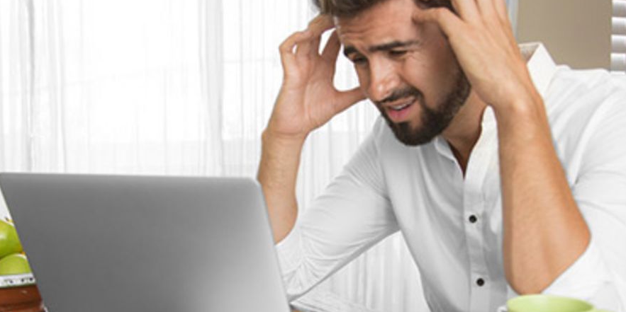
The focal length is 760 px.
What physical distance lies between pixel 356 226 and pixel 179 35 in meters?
1.65

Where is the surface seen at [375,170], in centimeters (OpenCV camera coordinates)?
(13, 3, 154)

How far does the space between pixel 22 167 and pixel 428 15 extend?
200 centimetres

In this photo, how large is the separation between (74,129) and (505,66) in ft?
6.84

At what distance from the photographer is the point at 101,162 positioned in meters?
2.84

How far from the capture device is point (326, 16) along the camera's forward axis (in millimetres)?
1480

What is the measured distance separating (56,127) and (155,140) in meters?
0.37

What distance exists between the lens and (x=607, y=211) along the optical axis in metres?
1.02

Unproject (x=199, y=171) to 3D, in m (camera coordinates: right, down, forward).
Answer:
(-0.45, 0.06, 3.03)

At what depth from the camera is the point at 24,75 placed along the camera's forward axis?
2697mm

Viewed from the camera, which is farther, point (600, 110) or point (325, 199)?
point (325, 199)

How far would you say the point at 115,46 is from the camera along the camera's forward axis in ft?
9.33

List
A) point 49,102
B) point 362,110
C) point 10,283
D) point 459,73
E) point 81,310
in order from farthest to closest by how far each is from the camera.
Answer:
point 362,110 → point 49,102 → point 459,73 → point 10,283 → point 81,310

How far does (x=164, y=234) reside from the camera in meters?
0.80

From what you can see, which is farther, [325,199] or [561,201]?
[325,199]

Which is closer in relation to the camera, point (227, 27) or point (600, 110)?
point (600, 110)

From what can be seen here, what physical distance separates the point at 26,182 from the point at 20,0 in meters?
2.01

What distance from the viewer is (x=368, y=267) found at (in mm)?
3299

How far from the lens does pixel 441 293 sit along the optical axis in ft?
4.57

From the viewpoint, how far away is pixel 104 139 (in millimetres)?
2840

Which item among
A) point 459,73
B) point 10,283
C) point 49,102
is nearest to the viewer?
point 10,283

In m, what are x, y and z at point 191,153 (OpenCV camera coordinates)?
(-0.48, -0.01, 2.99)

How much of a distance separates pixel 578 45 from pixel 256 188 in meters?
3.32
